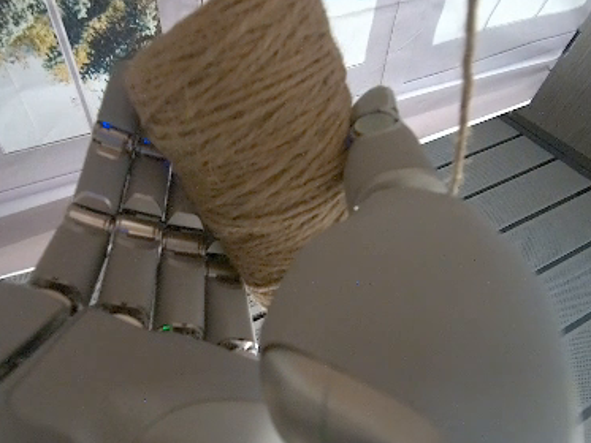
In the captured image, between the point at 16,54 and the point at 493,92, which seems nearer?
the point at 16,54

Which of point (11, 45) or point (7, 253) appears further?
point (7, 253)

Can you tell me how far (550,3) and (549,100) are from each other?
1419 mm

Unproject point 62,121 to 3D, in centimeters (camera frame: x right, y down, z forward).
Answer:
(-31.1, -12.6, 43.1)

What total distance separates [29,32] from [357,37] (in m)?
0.47

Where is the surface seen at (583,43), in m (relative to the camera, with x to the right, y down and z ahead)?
(1.225, -0.709, 1.868)

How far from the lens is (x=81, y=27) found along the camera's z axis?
386 millimetres

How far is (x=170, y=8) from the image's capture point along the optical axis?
0.43m

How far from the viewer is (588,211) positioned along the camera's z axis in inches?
72.64

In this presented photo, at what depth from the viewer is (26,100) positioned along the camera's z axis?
1.291 feet

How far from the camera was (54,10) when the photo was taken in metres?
0.36

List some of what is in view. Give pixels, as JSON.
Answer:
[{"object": "single strand", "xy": [466, 62]}, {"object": "spool", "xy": [247, 102]}]

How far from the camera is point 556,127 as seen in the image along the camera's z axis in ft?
6.72

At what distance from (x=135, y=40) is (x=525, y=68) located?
884mm

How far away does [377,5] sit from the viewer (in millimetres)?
598

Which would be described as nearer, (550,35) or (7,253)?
(7,253)

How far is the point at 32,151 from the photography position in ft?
1.42

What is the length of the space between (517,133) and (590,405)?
1.32 m
